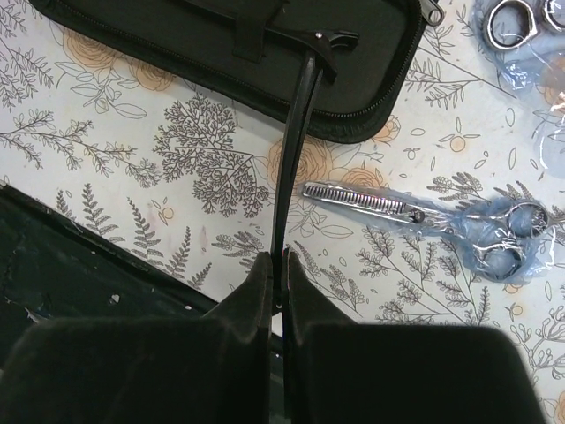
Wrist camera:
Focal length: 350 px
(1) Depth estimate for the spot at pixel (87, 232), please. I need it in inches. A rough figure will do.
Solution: Somewhere near 9 inches.
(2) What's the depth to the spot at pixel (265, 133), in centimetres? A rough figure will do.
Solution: Its depth is about 21 centimetres.
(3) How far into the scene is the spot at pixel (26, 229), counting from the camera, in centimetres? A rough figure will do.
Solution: The camera is 24 centimetres from the spot at pixel (26, 229).
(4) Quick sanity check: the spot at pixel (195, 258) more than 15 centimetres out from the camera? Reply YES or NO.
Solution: YES.
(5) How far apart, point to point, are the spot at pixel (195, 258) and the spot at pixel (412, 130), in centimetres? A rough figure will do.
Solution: Roughly 16 centimetres in a straight line.
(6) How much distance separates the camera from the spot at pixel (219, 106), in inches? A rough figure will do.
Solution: That's 8 inches.
